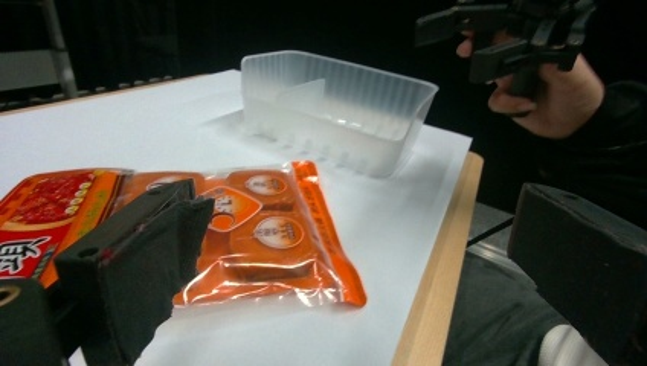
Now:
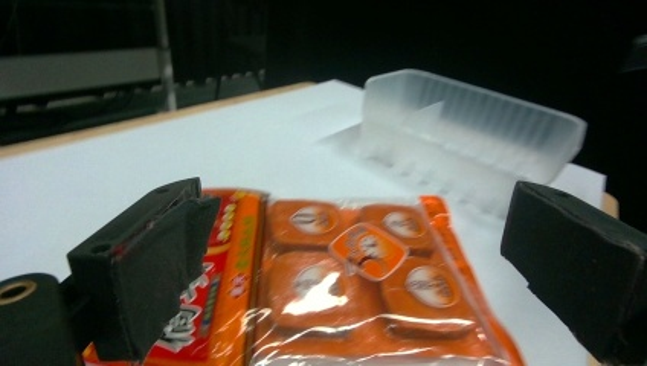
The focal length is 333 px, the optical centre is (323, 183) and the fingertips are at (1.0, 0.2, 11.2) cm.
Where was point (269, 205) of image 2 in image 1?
[127, 178]
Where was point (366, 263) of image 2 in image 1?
[216, 218]
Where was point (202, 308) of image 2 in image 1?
[27, 277]
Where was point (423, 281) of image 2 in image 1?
[269, 228]
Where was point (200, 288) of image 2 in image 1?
[32, 258]
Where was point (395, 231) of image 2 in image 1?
[256, 190]
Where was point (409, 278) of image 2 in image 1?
[257, 227]
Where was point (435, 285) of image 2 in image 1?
[281, 231]
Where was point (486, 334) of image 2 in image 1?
[326, 268]
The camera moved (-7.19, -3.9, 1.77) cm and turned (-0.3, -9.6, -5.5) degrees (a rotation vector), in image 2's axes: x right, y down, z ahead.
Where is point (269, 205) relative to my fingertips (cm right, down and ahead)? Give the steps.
Match in image 1: (127, 178)
Lens distortion: small
With the camera's turn undone = (127, 178) rotated by (0.3, 9.6, 5.5) degrees = (197, 162)
Disparity in x = 197 - 269 = -72 px
Pixels from centre = 197 - 323 = -126 px
Depth = (focal length · move right - pixels from centre · move ahead) / disparity = (333 · (-7.19) - (-126) · 1.77) / (-72) = (-2394.27 - (-223.02)) / (-72) = -2171.25 / (-72) = 30.2 cm
Right of the camera = (x - centre x) · depth / focal length = (269 - 323) · 30.2 / 333 = -4.9 cm
Down from the camera = (y - centre y) · depth / focal length = (205 - 183) · 30.2 / 333 = 2.0 cm
From the fingertips = (right, down, depth) - fingertips = (-4.9, 2.0, 30.2) - (1.0, 0.2, 11.2) = (-5.9, 1.8, 19.0) cm
Is that point where the fingertips would close? no
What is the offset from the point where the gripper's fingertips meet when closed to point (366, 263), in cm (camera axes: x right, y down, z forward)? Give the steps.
Match in image 1: (216, 218)
Lens distortion: small
With the camera's turn undone = (216, 218) rotated by (0.3, 9.6, 5.5) degrees = (272, 208)
Disparity in x = 272 - 366 = -94 px
Pixels from centre = 272 - 323 = -51 px
Depth = (focal length · move right - pixels from centre · move ahead) / disparity = (333 · (-7.19) - (-51) · 1.77) / (-94) = (-2394.27 - (-90.27)) / (-94) = -2304 / (-94) = 24.5 cm
Right of the camera = (x - centre x) · depth / focal length = (366 - 323) · 24.5 / 333 = 3.2 cm
Down from the camera = (y - centre y) · depth / focal length = (263 - 183) · 24.5 / 333 = 5.9 cm
From the fingertips = (right, down, depth) - fingertips = (3.2, 5.9, 24.5) - (1.0, 0.2, 11.2) = (2.2, 5.7, 13.3) cm
Is that point where the fingertips would close? no
